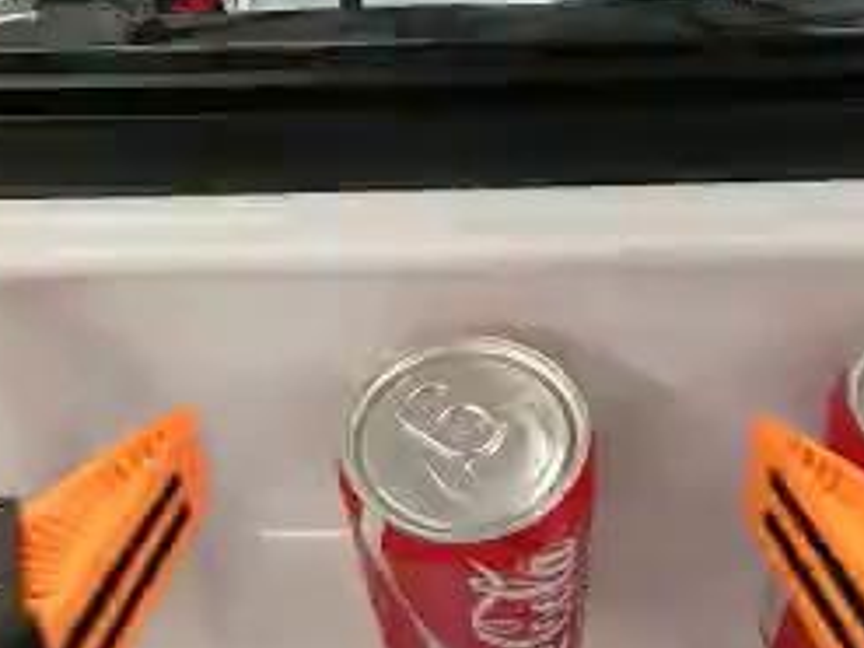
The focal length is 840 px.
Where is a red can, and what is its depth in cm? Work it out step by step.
Position in the image: (470, 436)
Opposite edges: (351, 523), (589, 523)
Apparent size = 589 − 351 = 238 px
Physical size ≈ 5.1 cm
Distance = focal length × physical size / apparent size = 840 × 5.1 / 238 = 18.0 cm
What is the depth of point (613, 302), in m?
0.20
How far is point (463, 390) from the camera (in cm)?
19.2
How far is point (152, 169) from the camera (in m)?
0.18
